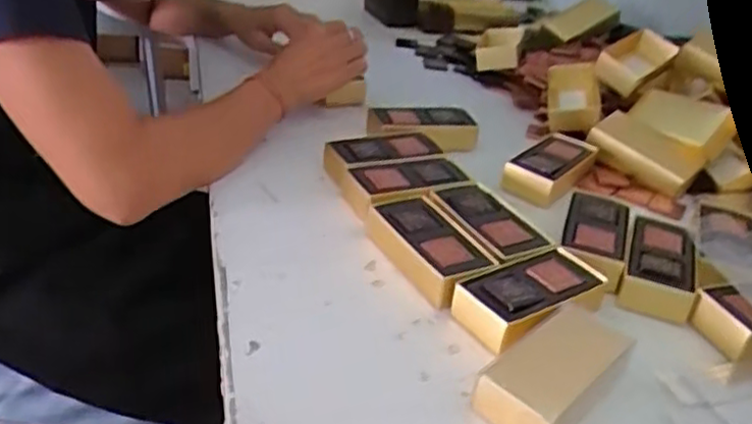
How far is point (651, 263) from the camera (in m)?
0.602
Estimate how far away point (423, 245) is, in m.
0.586
